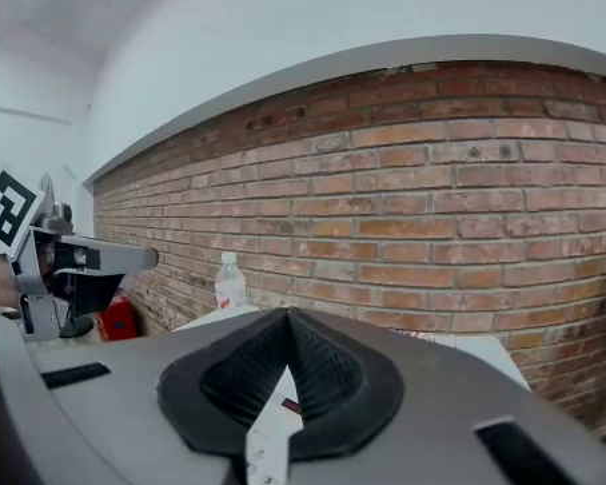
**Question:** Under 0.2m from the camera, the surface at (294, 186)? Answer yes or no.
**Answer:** No

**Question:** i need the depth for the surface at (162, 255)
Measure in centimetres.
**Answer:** 90.5

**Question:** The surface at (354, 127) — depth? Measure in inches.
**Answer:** 18.7

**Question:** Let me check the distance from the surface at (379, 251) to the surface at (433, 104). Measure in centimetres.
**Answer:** 39.8

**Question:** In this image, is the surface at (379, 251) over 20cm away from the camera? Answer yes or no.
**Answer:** Yes

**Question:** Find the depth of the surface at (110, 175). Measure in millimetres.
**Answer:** 1231

